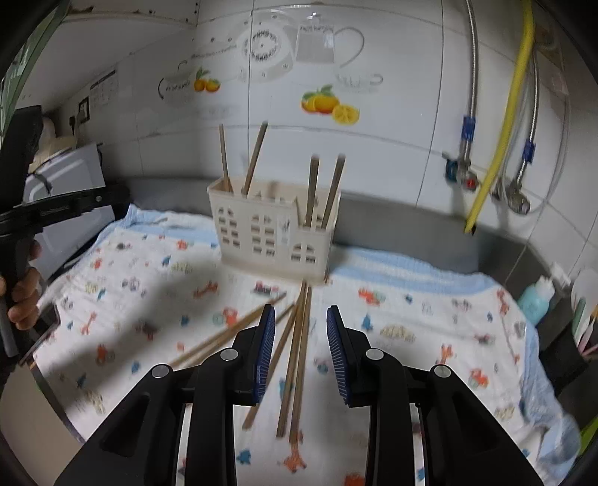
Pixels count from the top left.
Can the camera see the white tiled wall right now? -> yes
Please report the distance between the lens and the point at (429, 278). -> From the look of it, the point at (429, 278) is 39.5 cm from the camera.
Compute the depth of the point at (256, 367) in camera coordinates. -> Seen from the camera, the point at (256, 367) lies at a depth of 7.4 cm.
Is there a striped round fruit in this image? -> no
Where in the image do you see a printed cloth, and how far from the camera (in centimeters)? Not visible? Then just say "none". -> (411, 299), 35.1 cm
How far from the camera would you say the cream plastic utensil holder is? Not visible? Then just say "none". -> The z-distance from the camera to the cream plastic utensil holder is 32.6 cm.
